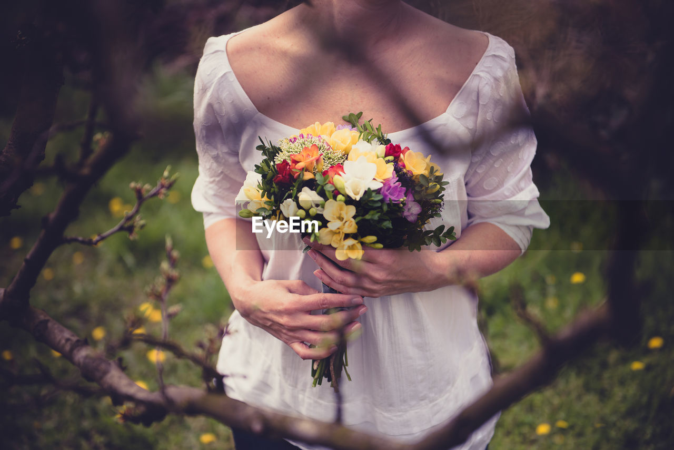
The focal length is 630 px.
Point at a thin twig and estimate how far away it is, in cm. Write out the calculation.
Position in the image: (129, 216)
Edges: (62, 243), (175, 181)
Size in the image = √((175 − 62)² + (243 − 181)²) = 129 px
True size ≈ 12.6 cm
Depth = focal length × true size / size in the image = 630 × 12.6 / 129 = 61.5 cm
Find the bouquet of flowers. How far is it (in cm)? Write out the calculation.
Position in the image: (347, 195)
Edges: (256, 165), (454, 236)
Size in the image = √((454 − 256)² + (236 − 165)²) = 210 px
True size ≈ 21.5 cm
Depth = focal length × true size / size in the image = 630 × 21.5 / 210 = 64.5 cm
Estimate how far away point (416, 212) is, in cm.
64.0
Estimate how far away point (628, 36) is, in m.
0.368
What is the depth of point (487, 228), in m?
0.774
